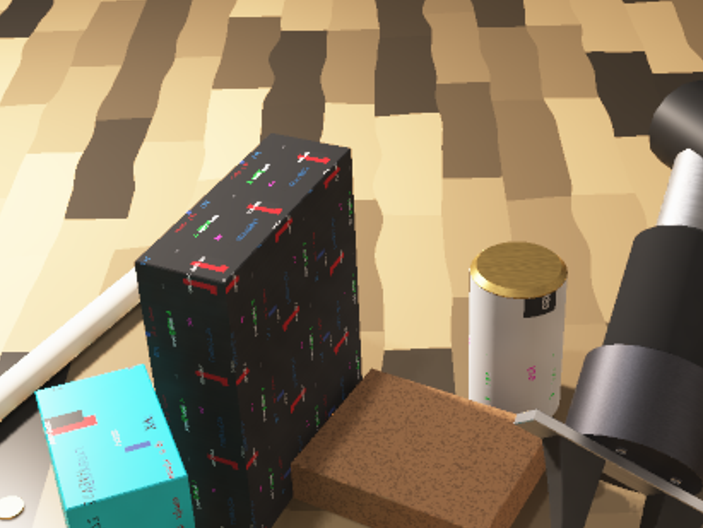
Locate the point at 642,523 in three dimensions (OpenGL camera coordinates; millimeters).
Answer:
(142, -127, -619)

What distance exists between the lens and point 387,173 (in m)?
1.211

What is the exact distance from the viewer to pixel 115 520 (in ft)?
2.117

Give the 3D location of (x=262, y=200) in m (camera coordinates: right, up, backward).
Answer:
(-0.054, 0.039, -0.769)

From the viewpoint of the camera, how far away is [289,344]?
796 millimetres

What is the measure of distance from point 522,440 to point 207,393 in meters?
0.223

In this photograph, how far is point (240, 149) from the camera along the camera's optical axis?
1.264 meters

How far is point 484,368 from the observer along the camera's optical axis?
87.8 cm

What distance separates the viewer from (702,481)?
0.600 metres

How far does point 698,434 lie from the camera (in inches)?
23.53

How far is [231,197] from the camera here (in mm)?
774

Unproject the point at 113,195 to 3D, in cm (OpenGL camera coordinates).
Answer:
(-22.6, 6.5, -119.8)

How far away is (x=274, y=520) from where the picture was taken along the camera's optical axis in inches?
32.78
